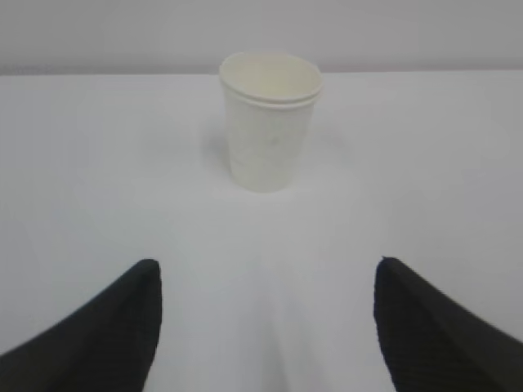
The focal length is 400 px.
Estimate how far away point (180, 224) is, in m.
0.286
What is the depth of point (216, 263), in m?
0.261
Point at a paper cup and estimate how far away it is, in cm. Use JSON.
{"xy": [270, 122], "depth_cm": 27.1}
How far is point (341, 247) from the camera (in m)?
0.279
